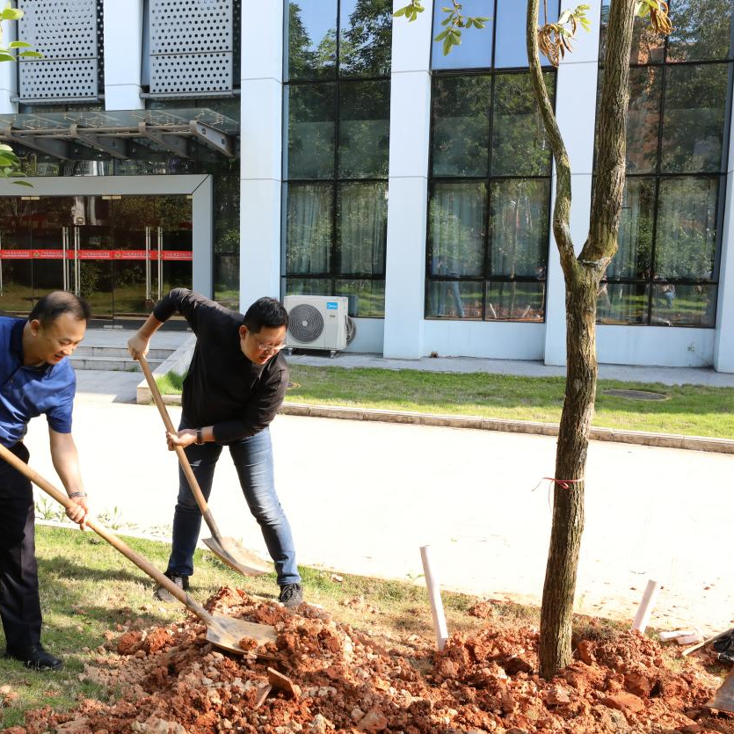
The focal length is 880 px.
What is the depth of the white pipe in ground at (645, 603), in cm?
421.5
